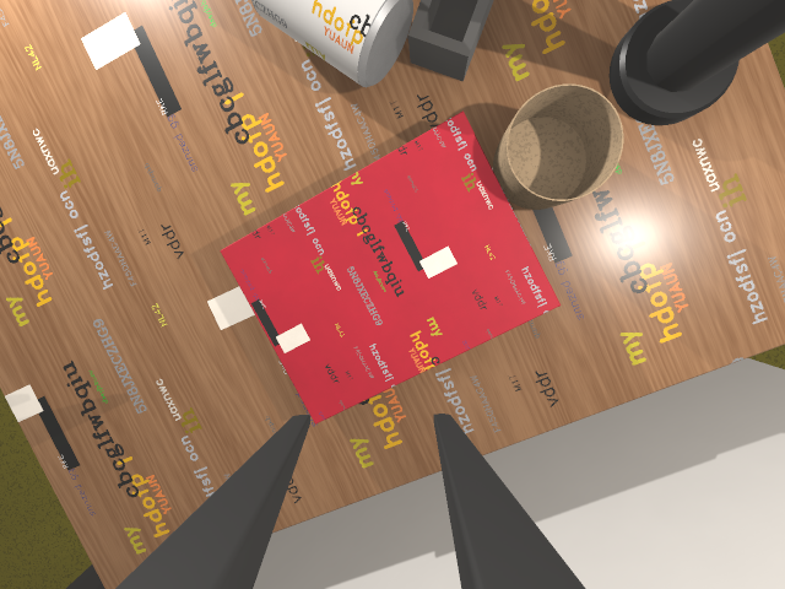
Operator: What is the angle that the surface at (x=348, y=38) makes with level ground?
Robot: 40°
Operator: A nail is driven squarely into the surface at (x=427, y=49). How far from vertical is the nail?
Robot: 90°
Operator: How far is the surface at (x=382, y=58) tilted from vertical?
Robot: 0°
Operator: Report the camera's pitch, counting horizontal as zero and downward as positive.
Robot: 82°
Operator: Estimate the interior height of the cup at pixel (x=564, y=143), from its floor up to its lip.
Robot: 5.8 centimeters
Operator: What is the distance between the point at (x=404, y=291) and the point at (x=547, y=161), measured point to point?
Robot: 16.9 centimeters
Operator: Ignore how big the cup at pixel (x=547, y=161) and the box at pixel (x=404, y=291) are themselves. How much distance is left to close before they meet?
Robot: 0.6 centimeters
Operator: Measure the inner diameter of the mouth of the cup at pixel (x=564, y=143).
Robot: 7.9 centimeters
